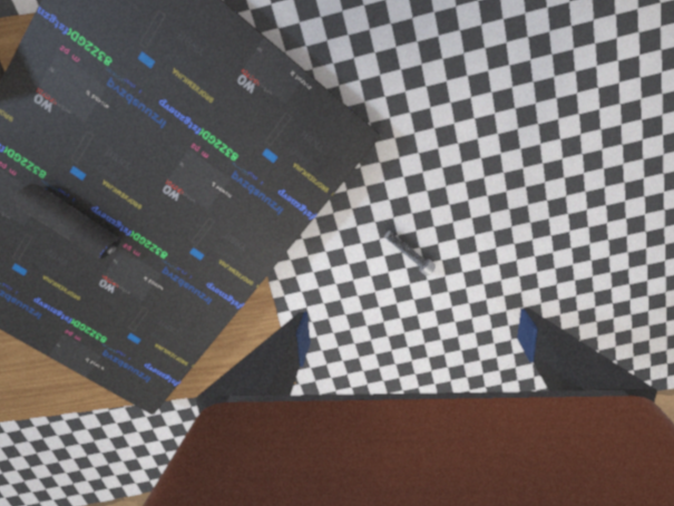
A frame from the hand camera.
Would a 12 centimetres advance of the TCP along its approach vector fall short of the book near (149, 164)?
no
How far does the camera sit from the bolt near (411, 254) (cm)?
21.5
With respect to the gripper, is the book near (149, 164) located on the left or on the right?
left
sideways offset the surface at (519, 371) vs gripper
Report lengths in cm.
8.3 right
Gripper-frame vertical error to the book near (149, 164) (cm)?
5.8 up
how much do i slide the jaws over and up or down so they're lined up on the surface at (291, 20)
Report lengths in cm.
6.1 left, then 13.1 up
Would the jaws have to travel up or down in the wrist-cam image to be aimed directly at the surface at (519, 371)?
down
